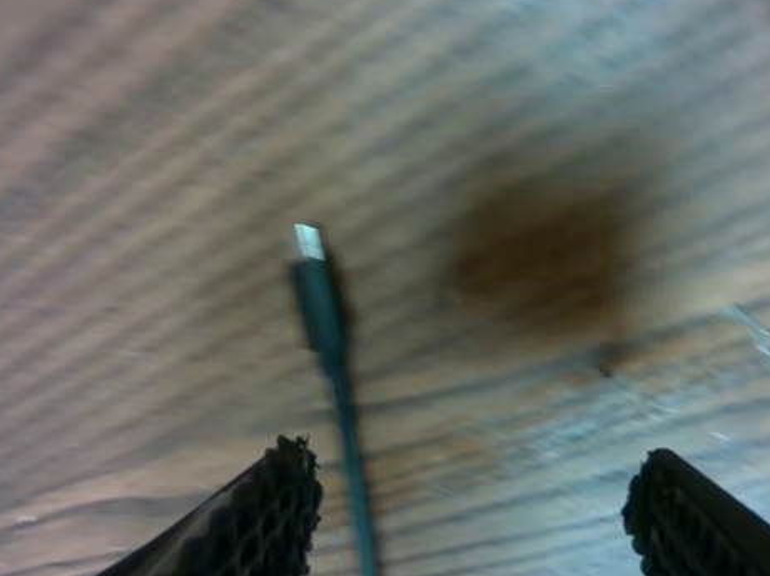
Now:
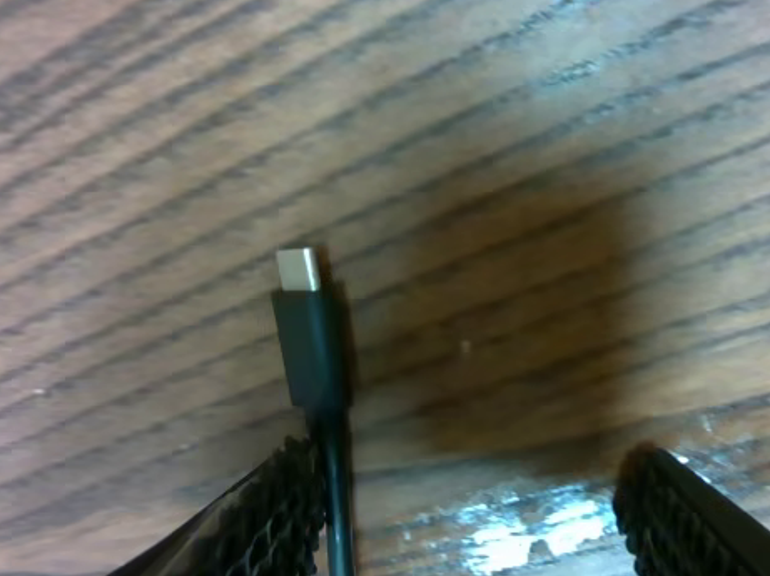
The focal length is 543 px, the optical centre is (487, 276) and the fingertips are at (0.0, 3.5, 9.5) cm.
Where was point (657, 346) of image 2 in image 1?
[608, 285]
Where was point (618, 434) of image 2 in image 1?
[583, 359]
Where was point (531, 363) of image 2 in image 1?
[509, 304]
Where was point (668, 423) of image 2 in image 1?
[622, 346]
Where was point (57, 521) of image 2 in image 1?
[154, 455]
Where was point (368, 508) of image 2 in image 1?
[382, 433]
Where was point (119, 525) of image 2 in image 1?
[202, 456]
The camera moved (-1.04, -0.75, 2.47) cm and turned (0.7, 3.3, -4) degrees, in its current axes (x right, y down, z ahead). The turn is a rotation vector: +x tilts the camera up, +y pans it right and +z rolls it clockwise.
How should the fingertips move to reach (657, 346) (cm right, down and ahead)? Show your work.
Same point in image 1: (608, 285)
Lens distortion: small
Corrected for the turn = (608, 285) rotated by (-0.7, -3.3, 4) degrees = (574, 299)
Disparity in x = 574 - 657 = -83 px
Pixels from centre = 574 - 487 = 87 px
Depth = (focal length * move right - pixels from centre * move ahead) / disparity = (543 * (-1.04) - 87 * 2.47) / (-83) = (-564.72 - 214.89) / (-83) = -779.61 / (-83) = 9.4 cm
Right of the camera = (x - centre x) * depth / focal length = (657 - 487) * 9.4 / 543 = 2.9 cm
Down from the camera = (y - centre y) * depth / focal length = (346 - 276) * 9.4 / 543 = 1.2 cm
Offset = (right, down, depth) - fingertips = (2.9, 1.2, 9.4) - (0.0, 3.5, 9.5) = (2.9, -2.3, -0.1) cm
If I closed now, would that point be between the fingertips? no
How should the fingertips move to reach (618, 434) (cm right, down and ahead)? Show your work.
Same point in image 1: (583, 359)
Lens distortion: small
Corrected for the turn = (583, 359) rotated by (-0.7, -3.3, 4) degrees = (545, 370)
Disparity in x = 545 - 618 = -73 px
Pixels from centre = 545 - 487 = 58 px
Depth = (focal length * move right - pixels from centre * move ahead) / disparity = (543 * (-1.04) - 58 * 2.47) / (-73) = (-564.72 - 143.26) / (-73) = -707.98 / (-73) = 9.7 cm
Right of the camera = (x - centre x) * depth / focal length = (618 - 487) * 9.7 / 543 = 2.3 cm
Down from the camera = (y - centre y) * depth / focal length = (434 - 276) * 9.7 / 543 = 2.8 cm
Offset = (right, down, depth) - fingertips = (2.3, 2.8, 9.7) - (0.0, 3.5, 9.5) = (2.3, -0.7, 0.2) cm
If I closed now, would that point be between the fingertips? maybe
